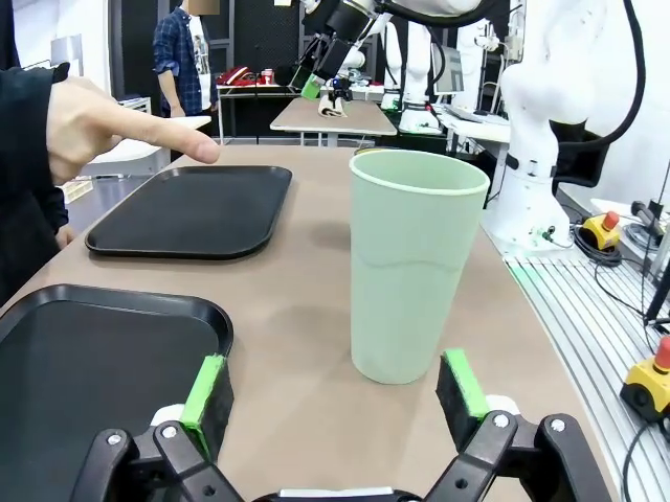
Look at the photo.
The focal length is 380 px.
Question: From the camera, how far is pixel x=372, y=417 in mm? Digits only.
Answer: 253

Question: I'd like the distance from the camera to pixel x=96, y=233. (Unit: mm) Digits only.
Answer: 463

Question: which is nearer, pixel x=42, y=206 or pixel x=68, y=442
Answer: pixel x=68, y=442

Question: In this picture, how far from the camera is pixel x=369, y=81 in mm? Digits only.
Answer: 3874

